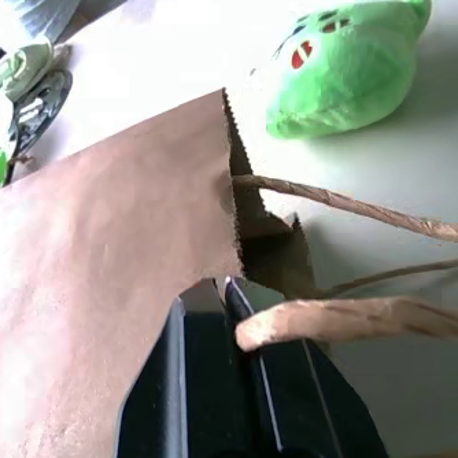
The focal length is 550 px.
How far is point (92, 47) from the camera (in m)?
0.638
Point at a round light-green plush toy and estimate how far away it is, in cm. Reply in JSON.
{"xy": [344, 70], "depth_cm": 24.3}
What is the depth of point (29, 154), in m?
0.547
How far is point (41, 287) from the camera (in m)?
0.177
